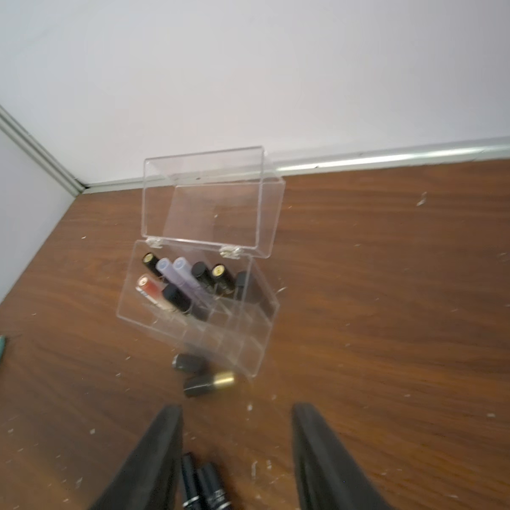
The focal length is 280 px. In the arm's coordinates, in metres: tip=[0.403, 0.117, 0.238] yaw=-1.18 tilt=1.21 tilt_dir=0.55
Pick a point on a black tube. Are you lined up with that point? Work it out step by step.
Black tube: pixel (189, 362)
Spot straight below the gripper: (323, 482)
Error right in the picture ≈ -0.137 m
Error up in the picture ≈ 0.116 m
Picture right, in the arm's axes = (cos(yaw), sin(yaw)) = (cos(-1.18), sin(-1.18)) = (0.381, -0.925)
Picture up, in the arm's axes = (-sin(yaw), cos(yaw)) = (0.925, 0.381)
Move = error right · picture right + error up · picture up = -0.137 · (0.381, -0.925) + 0.116 · (0.925, 0.381) = (0.055, 0.171) m
New position = tip + move = (0.403, 0.117) + (0.055, 0.171) = (0.458, 0.288) m
Distance to move = √(0.055² + 0.171²) = 0.180 m
Lined up (within 0.02 m)? 0.180 ≥ 0.02, so no
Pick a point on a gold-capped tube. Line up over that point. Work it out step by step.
Gold-capped tube: pixel (206, 383)
Spot straight below the gripper: (323, 482)
Error right in the picture ≈ -0.110 m
Error up in the picture ≈ 0.087 m
Picture right, in the arm's axes = (cos(yaw), sin(yaw)) = (cos(-1.18), sin(-1.18)) = (0.381, -0.925)
Picture up, in the arm's axes = (-sin(yaw), cos(yaw)) = (0.925, 0.381)
Move = error right · picture right + error up · picture up = -0.110 · (0.381, -0.925) + 0.087 · (0.925, 0.381) = (0.039, 0.135) m
New position = tip + move = (0.403, 0.117) + (0.039, 0.135) = (0.442, 0.252) m
Distance to move = √(0.039² + 0.135²) = 0.141 m
Lined up already (within 0.02 m)? 0.141 ≥ 0.02, so no
